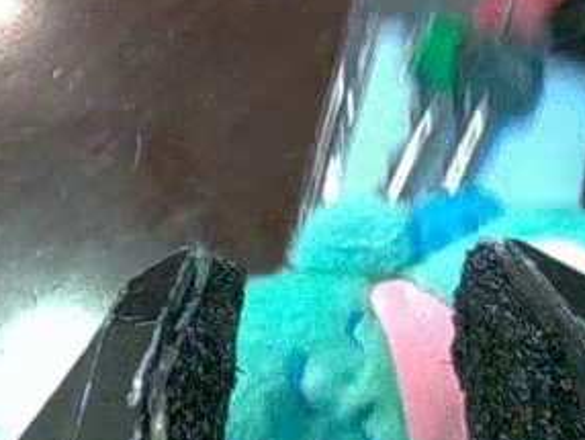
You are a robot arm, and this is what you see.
Operator: Quick one: depth of pixel column 356, row 156? I need it in inches. Just the number.
Robot: 7.9
Operator: Depth to pixel column 193, row 377, please. I need it in inches. Just the number.
Robot: 3.4
Operator: Find the depth of pixel column 320, row 195. I need it in inches. Just the number.
Robot: 7.7
Operator: How far back from the lens is pixel column 313, row 326? I need it in inches. Just the number.
Robot: 5.2
Operator: Is pixel column 238, row 199 nearer than 3 in to the camera or not?
Robot: No
Operator: Tell me how far into the scene pixel column 172, row 336 sits, measured from the camera. I need it in inches. Just the number.
Robot: 3.4
Operator: What's the range from the camera to pixel column 187, row 430? I need it in inches. Just the number.
Robot: 3.2
